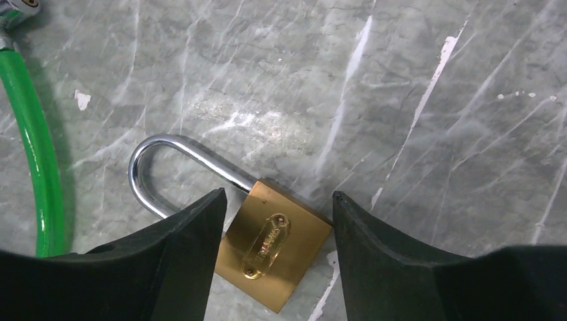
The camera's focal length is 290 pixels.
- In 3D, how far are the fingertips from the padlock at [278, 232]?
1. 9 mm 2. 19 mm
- 2
